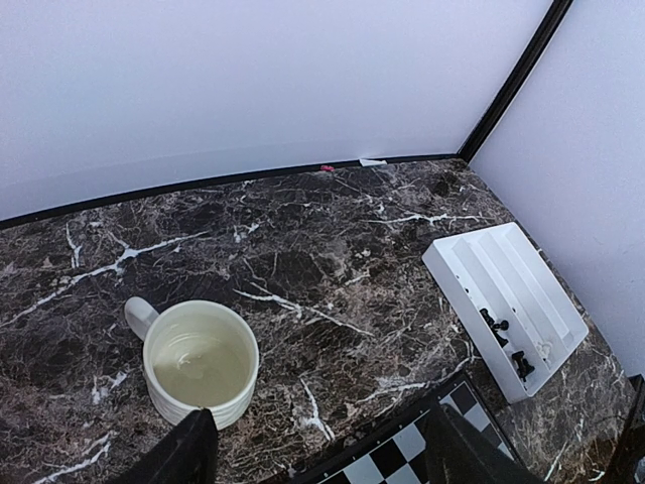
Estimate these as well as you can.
distance camera to pixel (380, 118) - 59 centimetres
deeper of pixel (222, 325) and pixel (487, 90) - pixel (487, 90)
sensor-to-pixel (530, 142) distance - 69 centimetres
